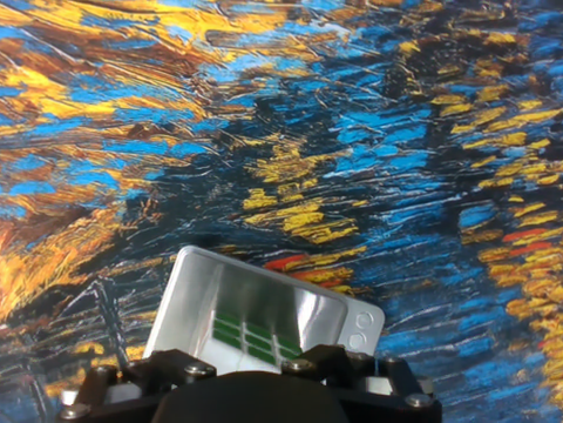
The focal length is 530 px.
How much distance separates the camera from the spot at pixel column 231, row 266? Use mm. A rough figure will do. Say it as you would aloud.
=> three hundred three millimetres
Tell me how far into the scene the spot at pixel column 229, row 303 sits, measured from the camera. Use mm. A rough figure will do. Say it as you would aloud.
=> three hundred three millimetres
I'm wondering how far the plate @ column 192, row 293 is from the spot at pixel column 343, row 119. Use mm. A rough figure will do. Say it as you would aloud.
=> one hundred thirty-four millimetres
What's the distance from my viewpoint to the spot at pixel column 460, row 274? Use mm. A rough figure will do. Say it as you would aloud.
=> three hundred twenty-seven millimetres
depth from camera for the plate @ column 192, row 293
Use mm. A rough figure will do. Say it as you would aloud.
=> three hundred two millimetres
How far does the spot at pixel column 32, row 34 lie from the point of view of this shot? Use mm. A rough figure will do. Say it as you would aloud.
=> two hundred ninety-four millimetres
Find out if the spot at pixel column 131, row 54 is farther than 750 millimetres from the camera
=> no
